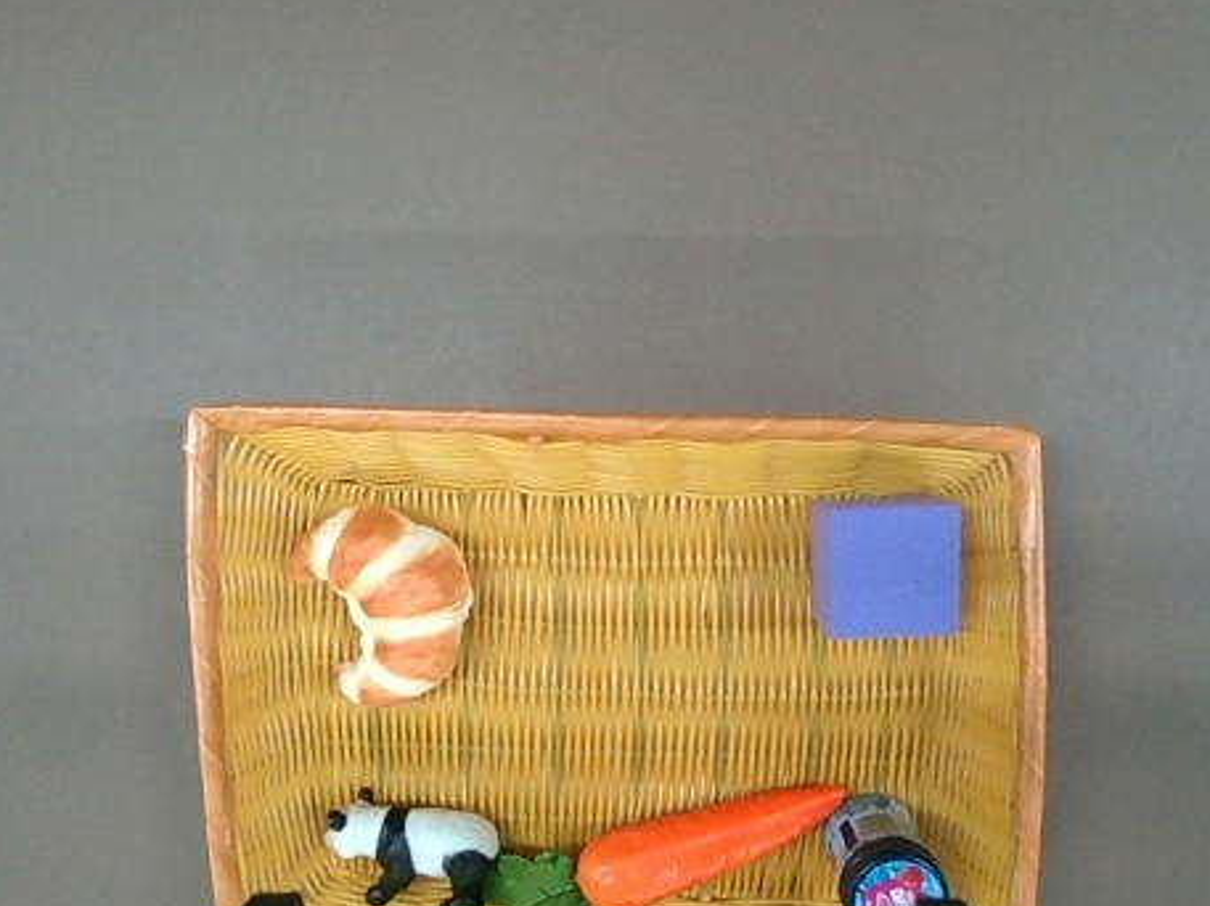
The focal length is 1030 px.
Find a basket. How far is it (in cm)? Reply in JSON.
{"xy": [650, 671], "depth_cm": 53.9}
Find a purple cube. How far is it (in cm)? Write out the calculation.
Position in the image: (885, 557)
Opposite edges: (811, 568), (959, 568)
Span in the image = 959 − 811 = 148 px
Physical span ≈ 6.8 cm
Depth = focal length × physical span / span in the image = 1030 × 6.8 / 148 = 47.3 cm
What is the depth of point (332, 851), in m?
0.55
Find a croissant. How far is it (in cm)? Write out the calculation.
Position in the image: (403, 578)
Opposite edges: (352, 509), (429, 687)
Span in the image = √((429 − 352)² + (687 − 509)²) = 194 px
Physical span ≈ 9.4 cm
Depth = focal length × physical span / span in the image = 1030 × 9.4 / 194 = 49.9 cm
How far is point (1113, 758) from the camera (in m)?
0.55
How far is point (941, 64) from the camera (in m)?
0.51
